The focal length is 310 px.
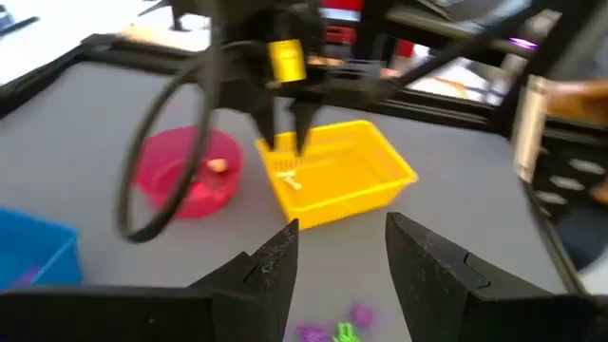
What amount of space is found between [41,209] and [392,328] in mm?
376

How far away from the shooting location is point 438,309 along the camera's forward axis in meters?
0.069

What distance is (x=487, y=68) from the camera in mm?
888

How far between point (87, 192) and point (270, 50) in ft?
0.912

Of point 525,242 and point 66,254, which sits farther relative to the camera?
point 525,242

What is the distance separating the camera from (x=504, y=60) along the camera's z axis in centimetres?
70.6

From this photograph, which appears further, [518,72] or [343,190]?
[518,72]

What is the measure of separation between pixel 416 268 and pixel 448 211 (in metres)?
0.342

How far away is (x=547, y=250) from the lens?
0.365 m

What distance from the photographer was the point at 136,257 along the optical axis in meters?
0.297

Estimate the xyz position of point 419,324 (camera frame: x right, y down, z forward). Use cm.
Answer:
(2.9, 3.9, 7.9)

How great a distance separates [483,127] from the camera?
0.516 m

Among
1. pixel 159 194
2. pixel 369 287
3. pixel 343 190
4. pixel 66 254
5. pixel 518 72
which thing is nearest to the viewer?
pixel 66 254

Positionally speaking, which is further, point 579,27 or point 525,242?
point 579,27

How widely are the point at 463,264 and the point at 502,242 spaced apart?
0.361m

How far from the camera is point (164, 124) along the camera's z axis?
438 mm

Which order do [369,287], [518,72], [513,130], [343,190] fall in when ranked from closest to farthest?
[369,287] < [343,190] < [518,72] < [513,130]

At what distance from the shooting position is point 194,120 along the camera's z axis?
0.452 metres

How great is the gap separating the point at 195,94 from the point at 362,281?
0.386m

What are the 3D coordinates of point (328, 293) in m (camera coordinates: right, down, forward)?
(0.021, 0.115, 0.295)

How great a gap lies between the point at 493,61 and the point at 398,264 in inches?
31.80

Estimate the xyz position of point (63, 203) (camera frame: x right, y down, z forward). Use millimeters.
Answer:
(-263, 32, 329)

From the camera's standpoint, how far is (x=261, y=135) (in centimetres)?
31.2
